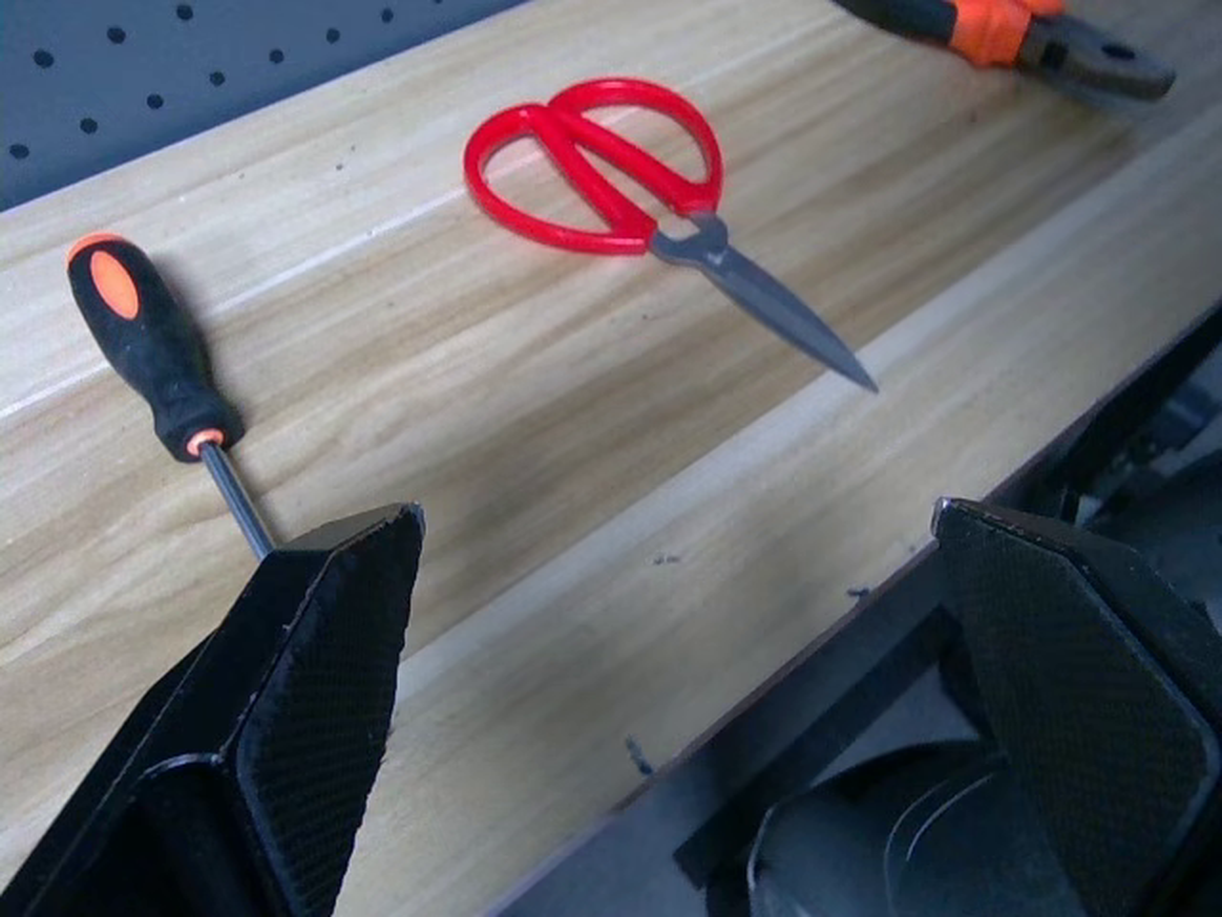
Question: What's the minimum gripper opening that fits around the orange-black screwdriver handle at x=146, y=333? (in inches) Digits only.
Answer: 0.9

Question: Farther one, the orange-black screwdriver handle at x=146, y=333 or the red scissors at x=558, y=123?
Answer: red scissors

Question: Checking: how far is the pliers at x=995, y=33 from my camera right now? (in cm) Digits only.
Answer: 28.0

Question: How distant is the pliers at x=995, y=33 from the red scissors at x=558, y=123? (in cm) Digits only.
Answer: 16.9

